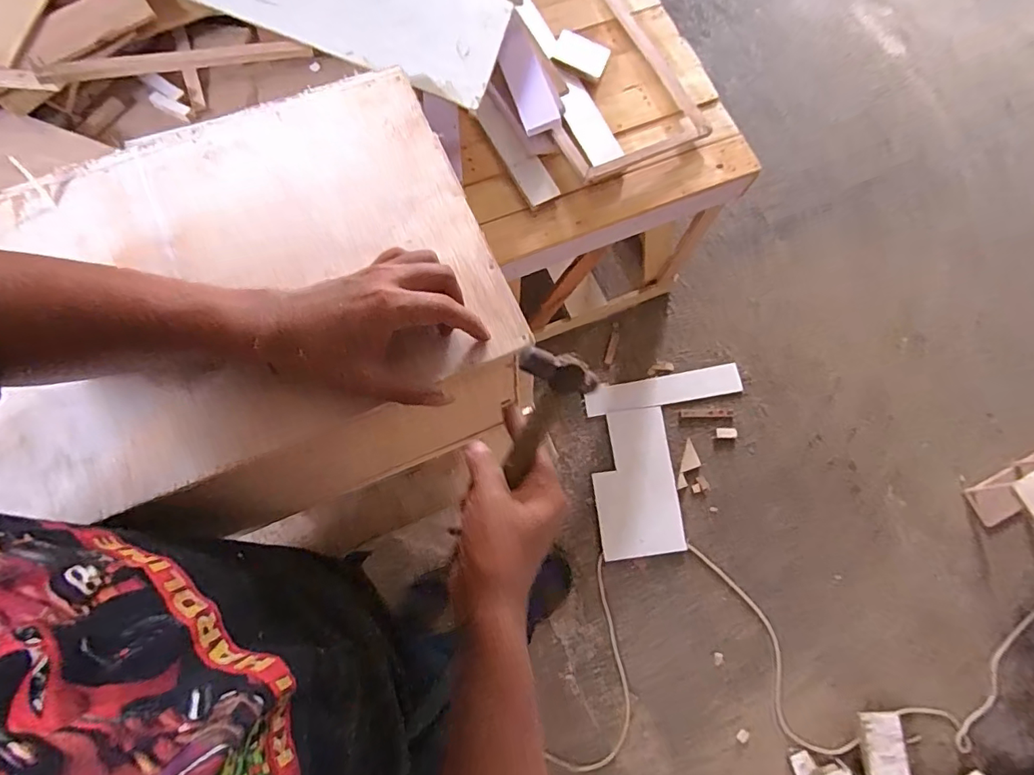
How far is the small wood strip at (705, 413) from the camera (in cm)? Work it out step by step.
Edges: (679, 414), (733, 414)
Physical span ≈ 16.1 cm
Span in the image = 733 - 679 = 54 px
Focal length ≈ 510 px
Depth = focal length × physical span / span in the image = 510 × 16.1 / 54 = 152.1 cm
